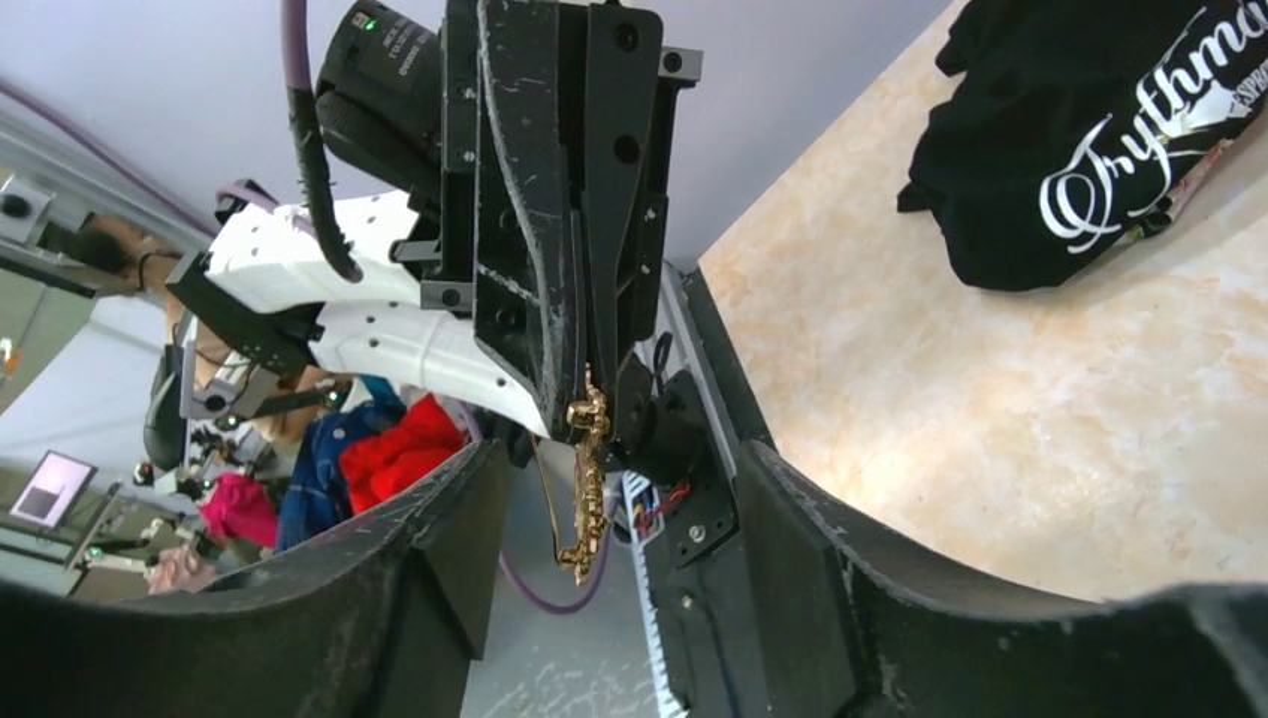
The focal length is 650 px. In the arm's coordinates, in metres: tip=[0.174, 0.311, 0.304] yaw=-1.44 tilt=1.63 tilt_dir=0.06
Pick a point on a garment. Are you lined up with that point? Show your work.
Garment: at (1107, 97)
Going straight down, the gripper lands at: (617, 452)
Error right in the picture ≈ 0.171 m
Error up in the picture ≈ 0.273 m
Picture right, in the arm's axes = (cos(yaw), sin(yaw)) = (cos(-1.44), sin(-1.44)) = (0.130, -0.991)
Picture up, in the arm's axes = (-sin(yaw), cos(yaw)) = (0.991, 0.130)
Move = error right · picture right + error up · picture up = 0.171 · (0.130, -0.991) + 0.273 · (0.991, 0.130) = (0.293, -0.134) m
Target = tip + move = (0.174, 0.311) + (0.293, -0.134) = (0.467, 0.177) m
Distance to move = √(0.293² + (-0.134)²) = 0.322 m
Lined up (within 0.02 m)? 0.322 ≥ 0.02, so no
